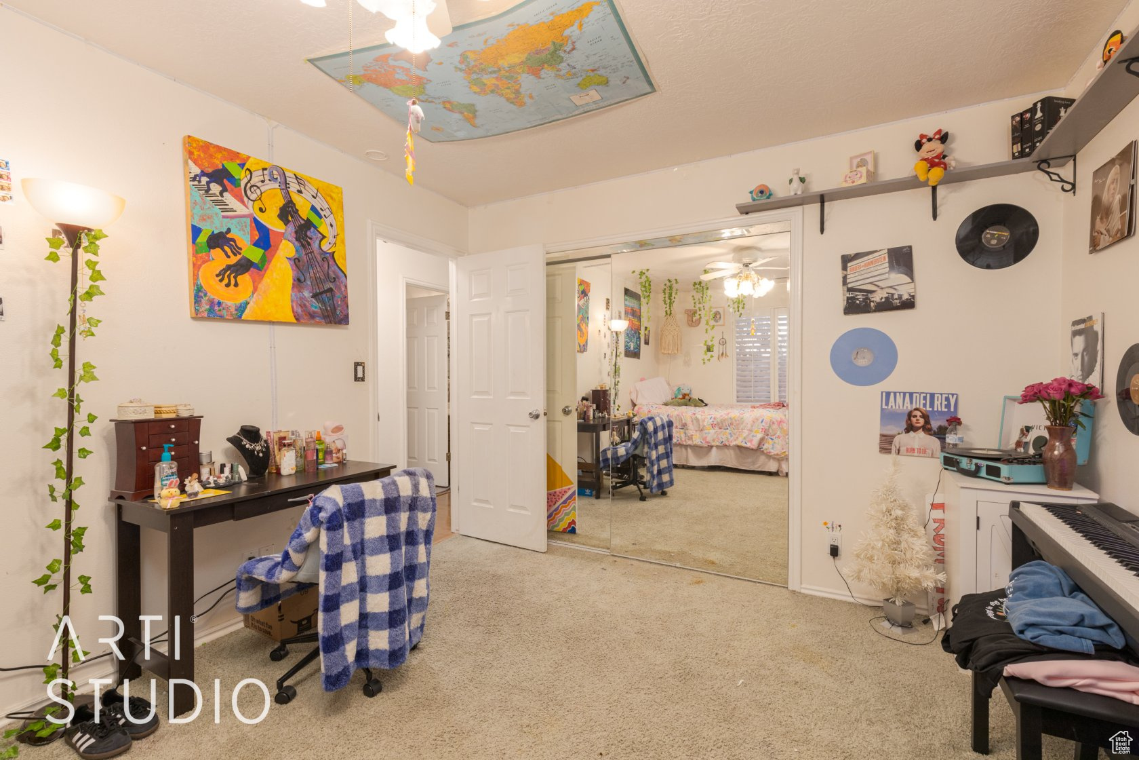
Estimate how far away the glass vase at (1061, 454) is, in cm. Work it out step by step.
Endpoints: (1059, 425), (1059, 490)
Physical size: about 24.6 cm
Size in pixels = 490 - 425 = 65 px
Focal length: about 530 px
Distance = focal length * physical size / size in pixels = 530 * 24.6 / 65 = 200.6 cm
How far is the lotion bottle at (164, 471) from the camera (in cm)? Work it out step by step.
Endpoints: (163, 445), (160, 498)
Physical size: about 20.0 cm
Size in pixels = sqrt((163 - 160)^2 + (498 - 445)^2) = 53 px
Distance = focal length * physical size / size in pixels = 530 * 20.0 / 53 = 200.0 cm
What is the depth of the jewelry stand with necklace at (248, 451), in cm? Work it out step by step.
Endpoints: (239, 428), (266, 472)
Physical size: about 23.2 cm
Size in pixels = sqrt((266 - 239)^2 + (472 - 428)^2) = 52 px
Distance = focal length * physical size / size in pixels = 530 * 23.2 / 52 = 236.5 cm
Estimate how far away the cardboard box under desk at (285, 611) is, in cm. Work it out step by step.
Endpoints: (244, 626), (318, 596)
Physical size: about 35.2 cm
Size in pixels = sqrt((318 - 244)^2 + (626 - 596)^2) = 80 px
Distance = focal length * physical size / size in pixels = 530 * 35.2 / 80 = 233.2 cm
